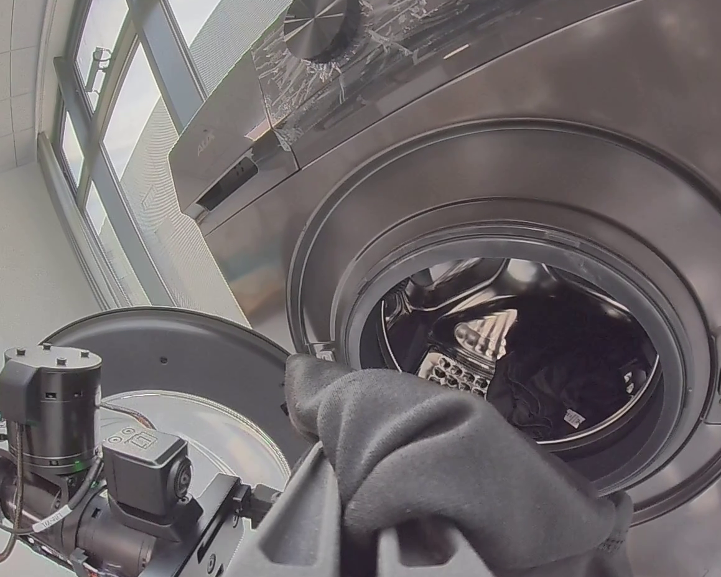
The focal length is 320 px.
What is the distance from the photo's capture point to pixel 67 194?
2597 millimetres

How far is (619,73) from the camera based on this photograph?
0.391 feet

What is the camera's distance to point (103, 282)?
2897mm

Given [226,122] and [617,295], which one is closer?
[617,295]

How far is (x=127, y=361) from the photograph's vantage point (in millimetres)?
284

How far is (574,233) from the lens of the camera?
0.595 feet

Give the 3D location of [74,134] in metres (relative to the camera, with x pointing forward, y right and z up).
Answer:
(2.039, -2.523, 1.330)

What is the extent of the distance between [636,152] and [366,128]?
0.556 ft

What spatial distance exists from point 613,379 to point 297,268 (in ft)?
1.468

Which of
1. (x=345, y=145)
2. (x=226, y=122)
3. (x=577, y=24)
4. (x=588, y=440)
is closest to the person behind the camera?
(x=577, y=24)

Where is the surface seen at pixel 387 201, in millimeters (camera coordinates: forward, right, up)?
(239, 21, 65)

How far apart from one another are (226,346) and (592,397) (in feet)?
1.593

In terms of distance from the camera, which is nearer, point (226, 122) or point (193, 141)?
point (226, 122)

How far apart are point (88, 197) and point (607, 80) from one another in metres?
3.764

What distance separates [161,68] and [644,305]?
5.422 ft

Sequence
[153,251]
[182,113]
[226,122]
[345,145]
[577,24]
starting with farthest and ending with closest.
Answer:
[153,251]
[182,113]
[226,122]
[345,145]
[577,24]

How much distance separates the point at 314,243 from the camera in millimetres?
295

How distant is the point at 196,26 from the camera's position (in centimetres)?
102.4

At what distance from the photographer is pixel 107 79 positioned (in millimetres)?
1484

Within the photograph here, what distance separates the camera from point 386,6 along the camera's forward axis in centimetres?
15.6

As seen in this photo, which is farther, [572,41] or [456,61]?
[456,61]

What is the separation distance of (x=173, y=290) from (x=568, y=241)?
8.300ft

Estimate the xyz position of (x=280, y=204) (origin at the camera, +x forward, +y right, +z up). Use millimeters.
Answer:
(289, -75, 78)
